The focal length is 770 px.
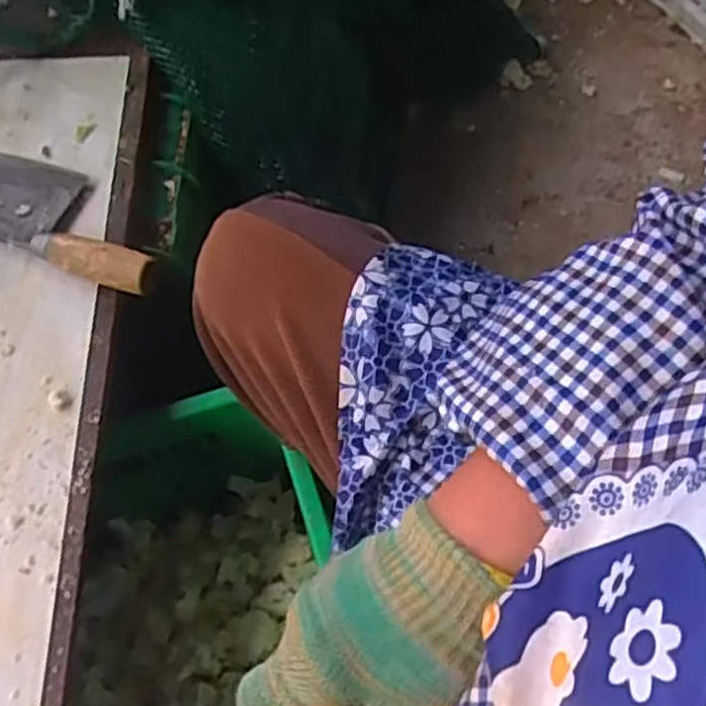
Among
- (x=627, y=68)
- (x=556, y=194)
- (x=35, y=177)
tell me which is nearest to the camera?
(x=35, y=177)

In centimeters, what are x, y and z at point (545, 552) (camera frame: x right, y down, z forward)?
(5.8, 6.0, 23.2)

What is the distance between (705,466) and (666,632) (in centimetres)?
4.3

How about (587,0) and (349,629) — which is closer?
(349,629)

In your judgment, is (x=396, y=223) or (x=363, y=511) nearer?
(x=363, y=511)

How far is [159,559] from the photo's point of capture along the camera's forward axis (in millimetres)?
748

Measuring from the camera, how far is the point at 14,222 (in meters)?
0.625

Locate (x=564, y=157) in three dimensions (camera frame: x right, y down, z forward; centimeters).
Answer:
(32.3, -29.8, 118.3)

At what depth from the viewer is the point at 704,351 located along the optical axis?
298 millimetres

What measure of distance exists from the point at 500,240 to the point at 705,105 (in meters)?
0.436

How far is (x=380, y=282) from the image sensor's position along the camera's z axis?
17.67 inches

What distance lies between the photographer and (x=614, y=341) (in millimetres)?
310

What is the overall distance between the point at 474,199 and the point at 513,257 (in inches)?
4.05

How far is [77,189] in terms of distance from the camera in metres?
0.646

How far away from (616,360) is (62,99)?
0.590 m

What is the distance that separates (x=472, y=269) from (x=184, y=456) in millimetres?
330

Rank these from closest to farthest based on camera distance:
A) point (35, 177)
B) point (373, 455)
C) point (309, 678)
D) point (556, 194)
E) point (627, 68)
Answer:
point (309, 678)
point (373, 455)
point (35, 177)
point (556, 194)
point (627, 68)

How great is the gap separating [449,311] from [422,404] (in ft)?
0.192

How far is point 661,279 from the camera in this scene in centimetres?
31.5

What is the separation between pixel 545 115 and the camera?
1229mm

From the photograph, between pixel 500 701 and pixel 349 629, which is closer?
pixel 500 701

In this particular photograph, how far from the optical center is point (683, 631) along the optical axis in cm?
17.7

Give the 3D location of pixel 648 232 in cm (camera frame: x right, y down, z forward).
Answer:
(12.6, -5.1, 33.0)
